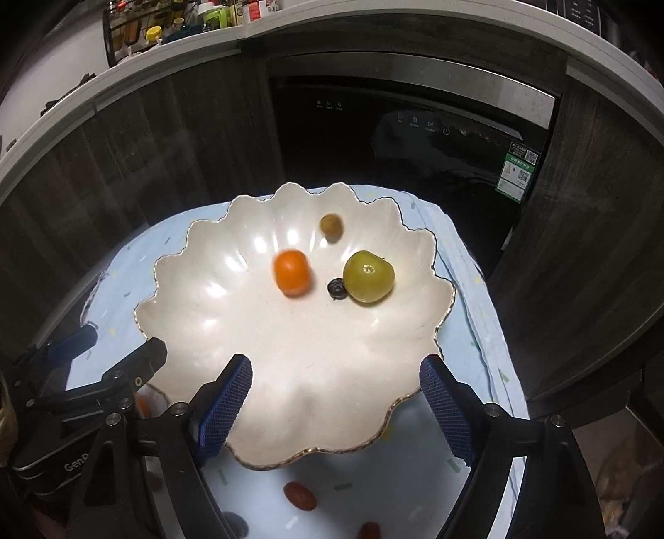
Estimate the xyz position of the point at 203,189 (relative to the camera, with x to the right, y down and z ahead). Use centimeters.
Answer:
(-33.4, -25.1, 55.8)

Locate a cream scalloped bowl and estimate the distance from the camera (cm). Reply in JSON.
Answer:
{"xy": [290, 339], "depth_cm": 23.7}

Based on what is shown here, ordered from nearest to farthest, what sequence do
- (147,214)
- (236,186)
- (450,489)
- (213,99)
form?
(450,489), (213,99), (147,214), (236,186)

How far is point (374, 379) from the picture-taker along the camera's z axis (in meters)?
0.196

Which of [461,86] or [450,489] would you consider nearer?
[450,489]

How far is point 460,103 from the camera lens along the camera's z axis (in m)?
0.255

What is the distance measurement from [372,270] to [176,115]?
0.551 metres

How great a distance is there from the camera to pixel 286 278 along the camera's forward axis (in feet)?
0.790

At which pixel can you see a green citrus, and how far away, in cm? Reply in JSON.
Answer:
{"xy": [367, 275], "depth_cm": 22.2}

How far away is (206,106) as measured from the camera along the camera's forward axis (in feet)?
1.399

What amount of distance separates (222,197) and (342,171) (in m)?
0.332

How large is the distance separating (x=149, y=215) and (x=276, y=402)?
0.555 metres

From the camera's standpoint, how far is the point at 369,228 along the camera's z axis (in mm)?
267

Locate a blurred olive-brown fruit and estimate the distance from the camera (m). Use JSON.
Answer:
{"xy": [330, 226], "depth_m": 0.281}

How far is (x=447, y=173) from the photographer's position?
1.156 ft

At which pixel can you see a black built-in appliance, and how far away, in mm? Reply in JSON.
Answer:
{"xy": [415, 137], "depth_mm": 348}

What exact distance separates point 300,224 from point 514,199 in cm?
30.7

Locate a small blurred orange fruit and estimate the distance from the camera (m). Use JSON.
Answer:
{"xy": [291, 272], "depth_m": 0.239}

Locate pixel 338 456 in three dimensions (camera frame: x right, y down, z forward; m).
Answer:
(0.003, 0.136, 0.173)

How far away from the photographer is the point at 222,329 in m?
0.247

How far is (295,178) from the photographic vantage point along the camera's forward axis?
2.165ft

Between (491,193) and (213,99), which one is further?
(213,99)

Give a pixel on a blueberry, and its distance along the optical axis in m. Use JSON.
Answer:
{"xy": [337, 287], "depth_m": 0.251}
